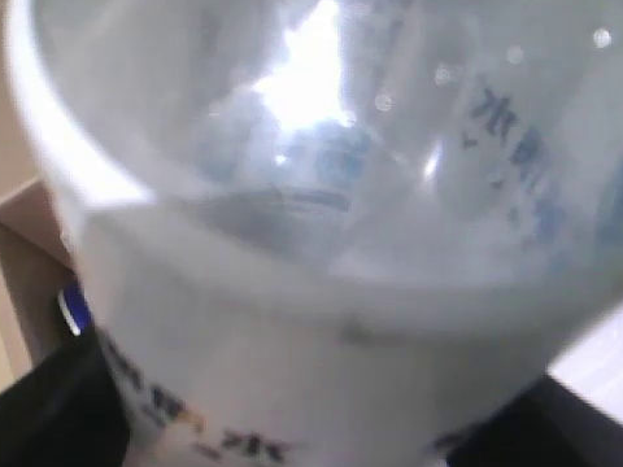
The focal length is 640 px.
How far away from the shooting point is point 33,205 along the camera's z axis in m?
0.244

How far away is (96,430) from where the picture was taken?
0.323 ft

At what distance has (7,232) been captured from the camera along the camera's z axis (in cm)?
24.0

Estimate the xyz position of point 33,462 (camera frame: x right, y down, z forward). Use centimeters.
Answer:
(-3.2, 2.7, 7.4)

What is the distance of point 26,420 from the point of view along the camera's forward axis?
8.0 centimetres

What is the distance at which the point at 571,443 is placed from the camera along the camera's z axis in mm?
79

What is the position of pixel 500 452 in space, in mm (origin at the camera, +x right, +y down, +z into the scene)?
(27, 32, 96)

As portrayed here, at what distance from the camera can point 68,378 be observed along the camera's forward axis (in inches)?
3.59

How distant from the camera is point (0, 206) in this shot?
0.236 meters

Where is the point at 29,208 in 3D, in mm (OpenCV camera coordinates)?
(-109, -10, 244)

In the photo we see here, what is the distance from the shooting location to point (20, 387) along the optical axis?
8.9 cm

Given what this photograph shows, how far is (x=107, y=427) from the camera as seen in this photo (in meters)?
0.103
